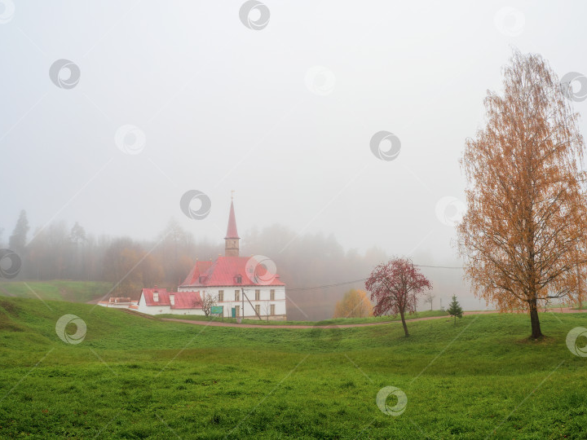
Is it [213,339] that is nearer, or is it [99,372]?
[99,372]

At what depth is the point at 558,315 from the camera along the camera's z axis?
94.3ft

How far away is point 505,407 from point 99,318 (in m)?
30.4

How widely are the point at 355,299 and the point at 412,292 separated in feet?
71.2

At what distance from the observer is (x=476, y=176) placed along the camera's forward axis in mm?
23722

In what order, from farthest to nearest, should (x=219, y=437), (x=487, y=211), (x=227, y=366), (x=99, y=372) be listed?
(x=487, y=211), (x=227, y=366), (x=99, y=372), (x=219, y=437)

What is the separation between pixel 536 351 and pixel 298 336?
16686 mm

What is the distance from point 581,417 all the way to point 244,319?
3626cm

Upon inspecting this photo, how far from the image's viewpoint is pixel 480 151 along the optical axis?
23.9 m

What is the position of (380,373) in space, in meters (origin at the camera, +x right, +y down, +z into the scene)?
(3.85, 6.80, 18.35)

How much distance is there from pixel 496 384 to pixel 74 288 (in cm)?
4091

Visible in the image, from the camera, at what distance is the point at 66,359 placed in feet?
61.8

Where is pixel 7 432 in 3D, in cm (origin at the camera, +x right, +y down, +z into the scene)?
(-702, 523, 1052)

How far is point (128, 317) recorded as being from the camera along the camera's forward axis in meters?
36.7

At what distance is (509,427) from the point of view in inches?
404

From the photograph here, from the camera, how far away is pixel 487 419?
1098 cm

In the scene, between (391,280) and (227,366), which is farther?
(391,280)

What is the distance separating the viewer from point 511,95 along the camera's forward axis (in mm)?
23994

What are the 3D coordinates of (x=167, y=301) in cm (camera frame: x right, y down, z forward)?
(-1371, 896, 4605)

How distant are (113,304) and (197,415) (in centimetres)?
3901

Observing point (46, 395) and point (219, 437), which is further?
point (46, 395)

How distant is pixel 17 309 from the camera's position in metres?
28.9

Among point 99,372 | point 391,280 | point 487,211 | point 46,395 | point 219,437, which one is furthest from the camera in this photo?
point 391,280
